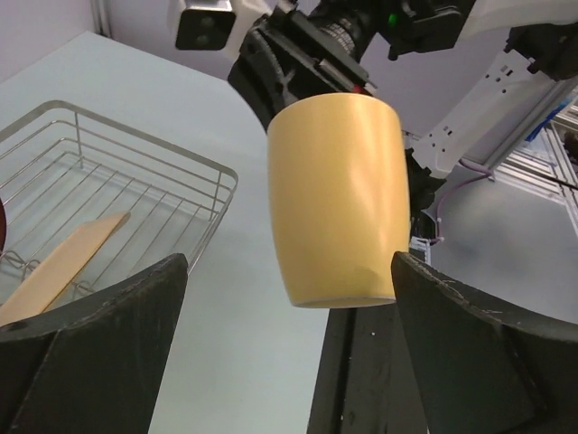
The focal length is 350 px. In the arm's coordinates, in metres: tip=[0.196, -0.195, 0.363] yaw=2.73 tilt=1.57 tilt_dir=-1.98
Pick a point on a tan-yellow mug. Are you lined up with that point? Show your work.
Tan-yellow mug: at (340, 196)
Where the gripper would land, going straight down: (224, 420)
Error right in the image: about 0.025 m
Error up in the image: about 0.038 m
Image right, in the arm's axes = (cos(yaw), sin(yaw)) = (cos(2.73), sin(2.73)) = (-0.916, 0.400)
Image up, in the arm's axes = (-sin(yaw), cos(yaw)) = (-0.400, -0.916)
Move = error right * image right + error up * image up = 0.025 * (-0.916, 0.400) + 0.038 * (-0.400, -0.916) = (-0.038, -0.025) m
New position = tip + move = (0.196, -0.195) + (-0.038, -0.025) = (0.158, -0.220) m
Length of the move = sqrt((-0.038)^2 + (-0.025)^2) = 0.045 m
Lined up (within 0.02 m)? 0.045 >= 0.02, so no
